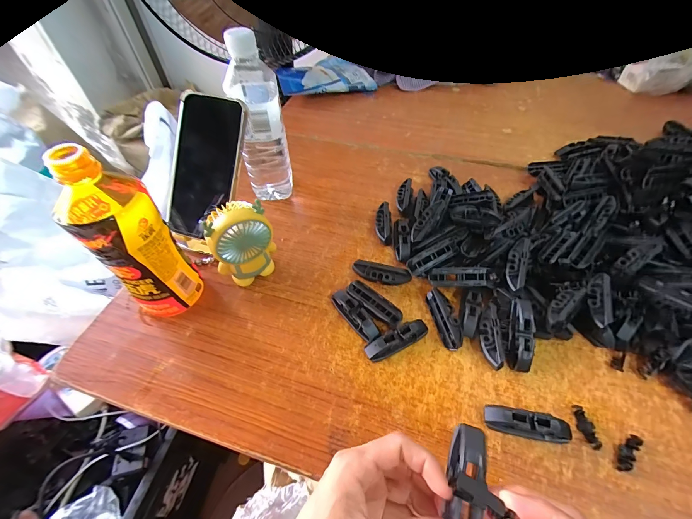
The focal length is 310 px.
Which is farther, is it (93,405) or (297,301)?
(93,405)

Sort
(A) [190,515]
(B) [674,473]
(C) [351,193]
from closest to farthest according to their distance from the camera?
1. (B) [674,473]
2. (C) [351,193]
3. (A) [190,515]

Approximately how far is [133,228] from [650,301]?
0.524 meters

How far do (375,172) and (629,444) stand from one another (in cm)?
45.6

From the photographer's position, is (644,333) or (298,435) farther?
(644,333)

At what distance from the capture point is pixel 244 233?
0.321m

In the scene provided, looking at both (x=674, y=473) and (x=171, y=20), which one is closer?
(x=674, y=473)

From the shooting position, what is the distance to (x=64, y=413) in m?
0.585

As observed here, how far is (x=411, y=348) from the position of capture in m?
0.333

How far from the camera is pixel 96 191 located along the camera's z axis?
11.62 inches

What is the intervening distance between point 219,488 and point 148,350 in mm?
599

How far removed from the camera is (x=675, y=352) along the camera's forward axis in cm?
30.7

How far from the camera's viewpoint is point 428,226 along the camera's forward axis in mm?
406

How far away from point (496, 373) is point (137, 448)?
0.578m

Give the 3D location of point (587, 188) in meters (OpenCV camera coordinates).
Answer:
(0.347, -0.102, 0.442)

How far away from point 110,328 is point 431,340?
0.360 meters

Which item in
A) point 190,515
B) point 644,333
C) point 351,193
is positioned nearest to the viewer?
point 644,333

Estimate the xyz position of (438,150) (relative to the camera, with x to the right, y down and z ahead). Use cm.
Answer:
(17.2, -20.2, 57.0)

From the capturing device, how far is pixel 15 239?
1.796ft

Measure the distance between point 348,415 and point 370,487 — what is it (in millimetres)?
97

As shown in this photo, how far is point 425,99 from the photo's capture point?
27.29 inches

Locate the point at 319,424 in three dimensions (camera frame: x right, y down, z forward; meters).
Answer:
(-0.024, 0.154, 0.288)

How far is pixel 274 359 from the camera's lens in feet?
1.077
